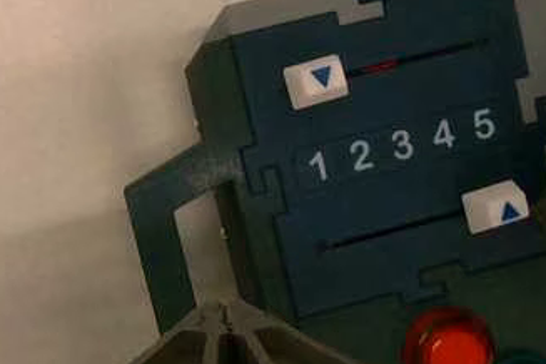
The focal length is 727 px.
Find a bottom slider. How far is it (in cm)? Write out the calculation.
Location: (493, 210)
Edges: (466, 215), (524, 197)
Span in the image = √((524 − 466)² + (215 − 197)²) = 61 px
Actual span ≈ 2.0 cm
Distance = focal length × actual span ÷ span in the image = 727 × 2.0 ÷ 61 = 23.8 cm
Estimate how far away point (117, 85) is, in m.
0.33
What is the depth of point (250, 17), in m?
0.25
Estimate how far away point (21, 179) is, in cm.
33.1
